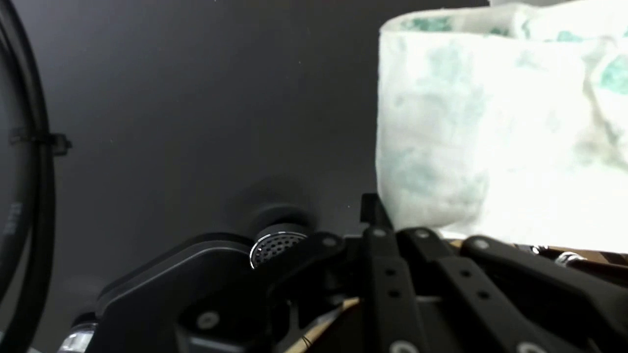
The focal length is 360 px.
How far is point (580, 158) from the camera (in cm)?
15.1
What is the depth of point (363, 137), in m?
0.39
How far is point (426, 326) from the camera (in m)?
0.09
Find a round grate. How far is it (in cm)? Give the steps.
Position in the image: (275, 241)
Endpoints: (249, 257), (293, 232)
Size in pixels = sqrt((293 - 249)**2 + (257 - 232)**2) = 51 px
True size ~ 6.3 cm
Depth = focal length * true size / size in pixels = 360 * 6.3 / 51 = 44.5 cm
